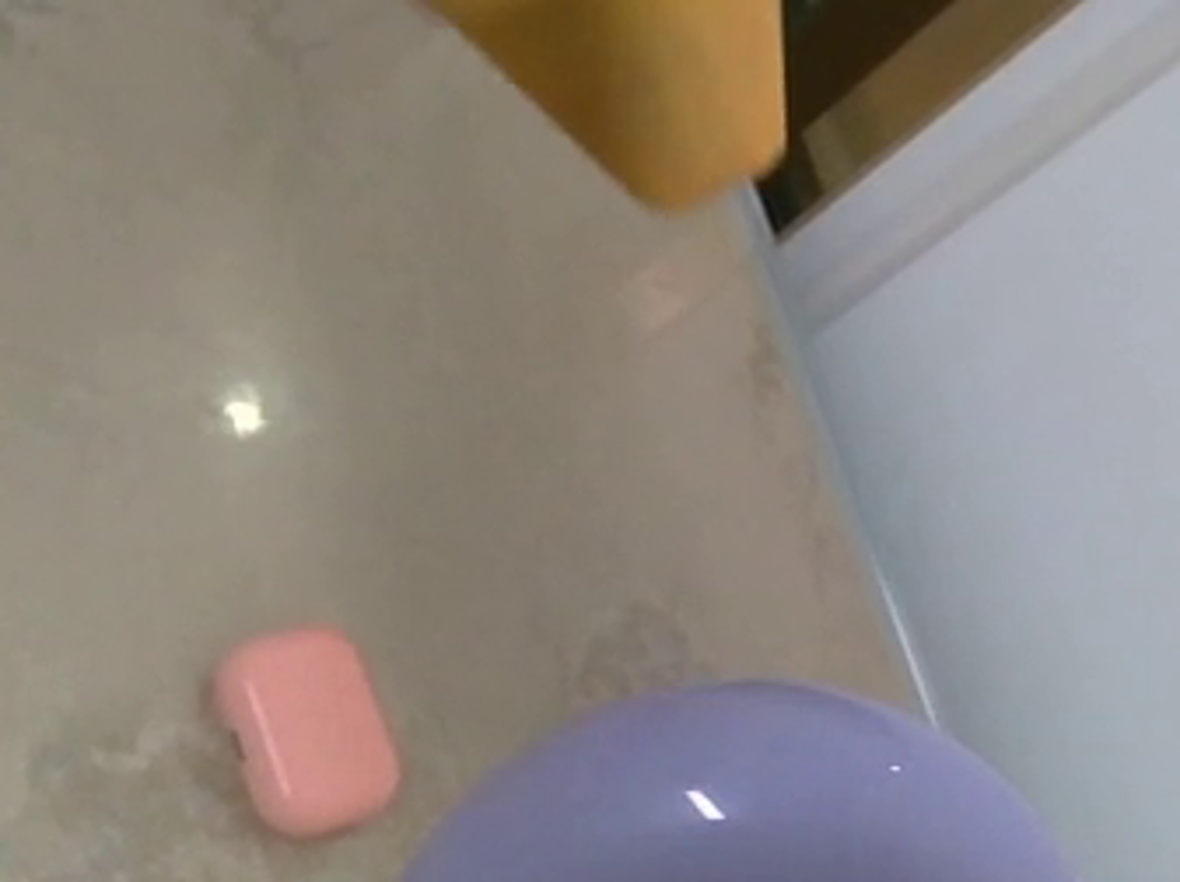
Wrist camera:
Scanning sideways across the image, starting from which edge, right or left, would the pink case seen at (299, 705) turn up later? Right
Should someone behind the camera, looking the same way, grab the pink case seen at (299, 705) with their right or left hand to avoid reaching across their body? Left
